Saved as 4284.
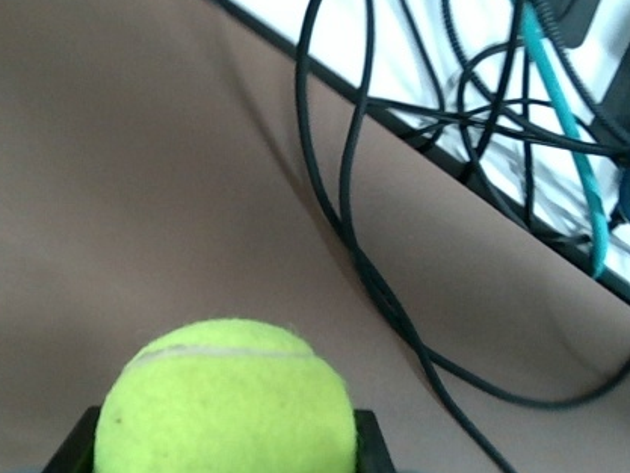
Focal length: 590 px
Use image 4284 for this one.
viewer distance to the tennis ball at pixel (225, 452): 125 mm
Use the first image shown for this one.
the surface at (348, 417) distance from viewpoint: 143 mm
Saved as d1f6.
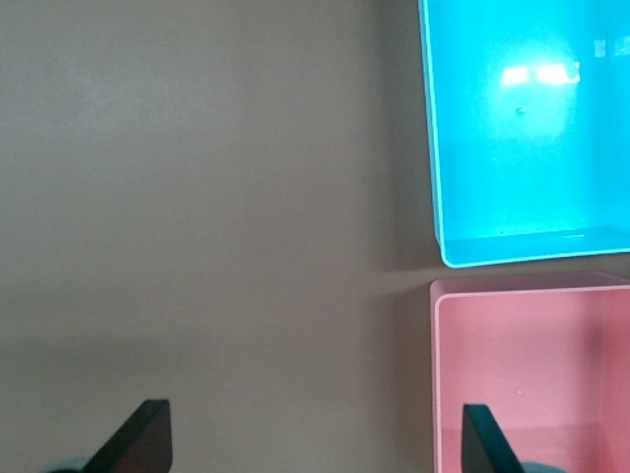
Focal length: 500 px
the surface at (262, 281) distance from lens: 633 mm
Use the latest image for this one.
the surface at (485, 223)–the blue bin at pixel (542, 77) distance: 187 mm
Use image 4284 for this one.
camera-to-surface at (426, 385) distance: 283 mm
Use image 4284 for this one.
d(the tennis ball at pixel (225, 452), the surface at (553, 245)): 281 mm
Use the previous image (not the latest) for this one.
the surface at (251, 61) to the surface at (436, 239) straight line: 122 mm
